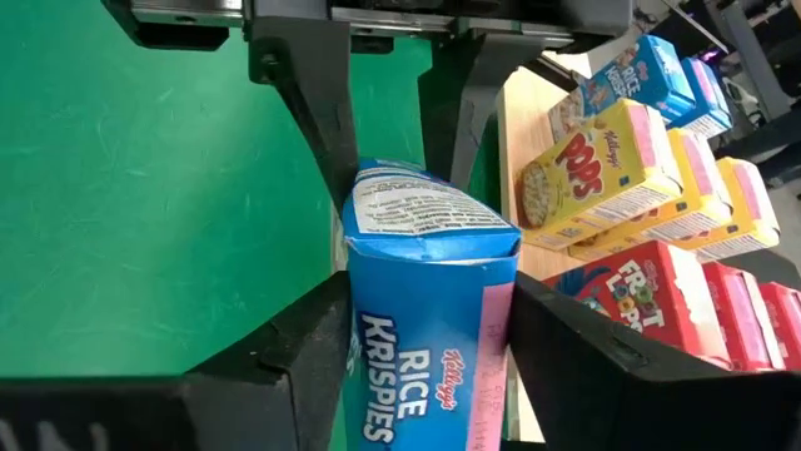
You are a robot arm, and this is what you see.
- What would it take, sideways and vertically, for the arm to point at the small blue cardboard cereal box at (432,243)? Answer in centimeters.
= 0.3 to the left; 2.2 up
